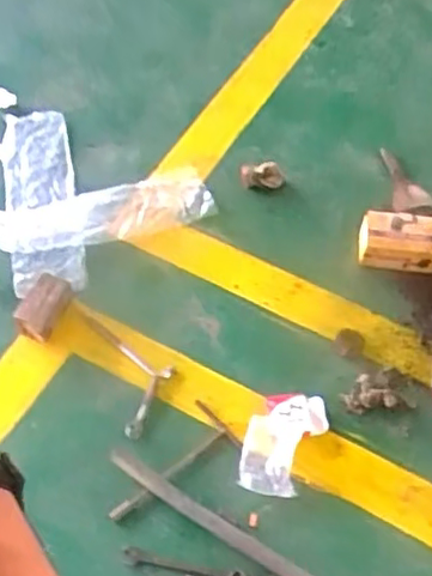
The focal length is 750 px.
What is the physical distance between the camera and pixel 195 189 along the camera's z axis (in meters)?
1.801

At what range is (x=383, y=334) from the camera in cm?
161.3

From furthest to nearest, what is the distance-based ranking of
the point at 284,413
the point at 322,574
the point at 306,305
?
the point at 306,305
the point at 284,413
the point at 322,574

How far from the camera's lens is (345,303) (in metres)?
1.630

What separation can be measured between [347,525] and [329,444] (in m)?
0.163

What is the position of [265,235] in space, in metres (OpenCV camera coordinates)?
(0.117, -0.124, 1.796)

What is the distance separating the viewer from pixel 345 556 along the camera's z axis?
1357mm

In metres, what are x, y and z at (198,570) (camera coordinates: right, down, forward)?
(-0.032, 0.508, 1.332)

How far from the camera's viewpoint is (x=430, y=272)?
1724 millimetres

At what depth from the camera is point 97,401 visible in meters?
1.505

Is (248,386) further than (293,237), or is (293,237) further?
(293,237)

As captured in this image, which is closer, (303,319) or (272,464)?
(272,464)

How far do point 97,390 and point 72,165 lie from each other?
1.812 ft

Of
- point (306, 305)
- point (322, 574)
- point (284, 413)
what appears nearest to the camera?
point (322, 574)

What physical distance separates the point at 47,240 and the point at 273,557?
0.826m

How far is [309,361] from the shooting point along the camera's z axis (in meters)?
1.585

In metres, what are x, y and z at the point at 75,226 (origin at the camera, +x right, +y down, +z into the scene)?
(-0.310, -0.134, 1.694)

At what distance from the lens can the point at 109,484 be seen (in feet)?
4.611

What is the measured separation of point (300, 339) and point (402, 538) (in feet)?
1.492

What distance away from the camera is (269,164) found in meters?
1.753

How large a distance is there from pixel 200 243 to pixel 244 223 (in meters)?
0.156

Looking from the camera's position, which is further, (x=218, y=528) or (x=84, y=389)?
(x=84, y=389)

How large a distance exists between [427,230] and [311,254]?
269 mm
